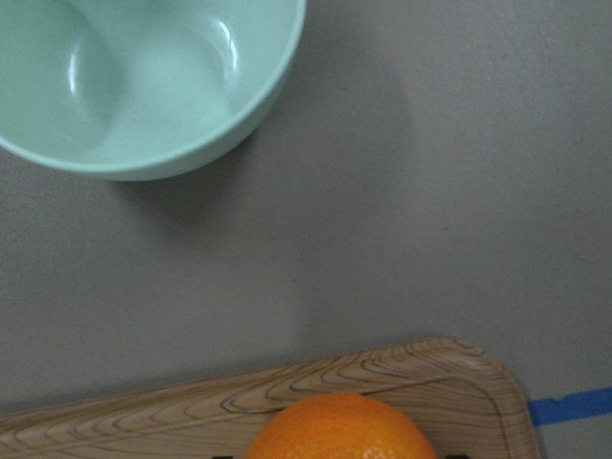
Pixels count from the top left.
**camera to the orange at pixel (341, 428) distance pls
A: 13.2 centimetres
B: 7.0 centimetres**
A

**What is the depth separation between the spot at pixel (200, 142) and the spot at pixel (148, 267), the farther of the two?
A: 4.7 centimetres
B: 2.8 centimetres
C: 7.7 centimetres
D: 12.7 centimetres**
A

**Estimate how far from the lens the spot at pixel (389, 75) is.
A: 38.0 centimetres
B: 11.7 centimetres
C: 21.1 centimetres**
C

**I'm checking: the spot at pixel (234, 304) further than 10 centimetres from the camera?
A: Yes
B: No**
A

